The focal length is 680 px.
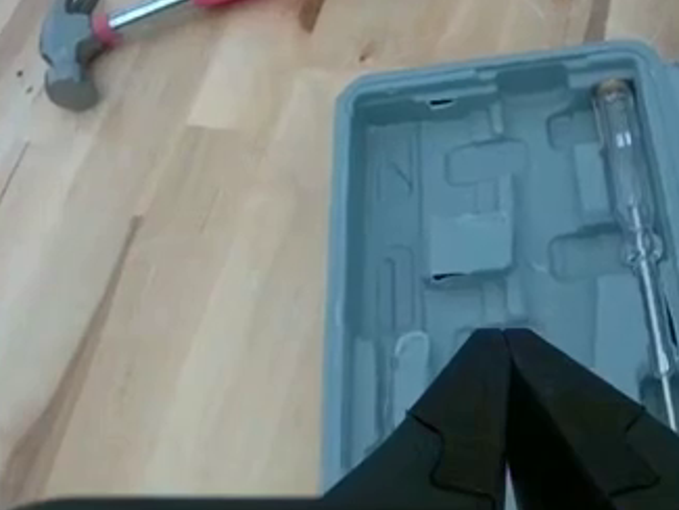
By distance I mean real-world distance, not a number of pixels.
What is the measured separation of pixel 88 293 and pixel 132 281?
0.019 m

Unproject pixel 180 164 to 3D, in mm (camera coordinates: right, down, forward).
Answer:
(-67, -39, 307)

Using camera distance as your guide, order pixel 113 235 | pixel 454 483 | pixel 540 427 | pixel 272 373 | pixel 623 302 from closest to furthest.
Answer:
pixel 454 483
pixel 540 427
pixel 623 302
pixel 272 373
pixel 113 235

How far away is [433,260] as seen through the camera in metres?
0.242

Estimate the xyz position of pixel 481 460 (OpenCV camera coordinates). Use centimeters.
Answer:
(1.4, 2.0, 6.3)

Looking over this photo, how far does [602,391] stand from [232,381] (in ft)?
0.630

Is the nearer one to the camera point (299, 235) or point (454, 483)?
point (454, 483)

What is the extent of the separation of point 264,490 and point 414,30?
19.9 centimetres

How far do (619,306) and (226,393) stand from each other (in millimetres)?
142

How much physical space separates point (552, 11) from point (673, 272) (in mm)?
135

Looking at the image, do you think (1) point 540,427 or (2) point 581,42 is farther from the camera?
(2) point 581,42

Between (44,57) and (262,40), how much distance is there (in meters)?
0.104

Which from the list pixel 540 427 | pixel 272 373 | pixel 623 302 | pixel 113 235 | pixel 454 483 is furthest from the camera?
pixel 113 235

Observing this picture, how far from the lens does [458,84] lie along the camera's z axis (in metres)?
0.259

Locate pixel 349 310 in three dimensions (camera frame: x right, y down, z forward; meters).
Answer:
(0.005, 0.019, 0.241)

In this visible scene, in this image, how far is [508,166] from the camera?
25.0 cm

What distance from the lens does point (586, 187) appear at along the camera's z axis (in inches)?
9.22

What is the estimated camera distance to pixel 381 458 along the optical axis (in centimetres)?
6.5

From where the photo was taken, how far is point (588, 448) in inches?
2.55

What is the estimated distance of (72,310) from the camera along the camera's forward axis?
0.291 meters

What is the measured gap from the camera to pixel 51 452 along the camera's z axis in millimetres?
266

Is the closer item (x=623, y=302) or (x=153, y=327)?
(x=623, y=302)

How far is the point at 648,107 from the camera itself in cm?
22.7
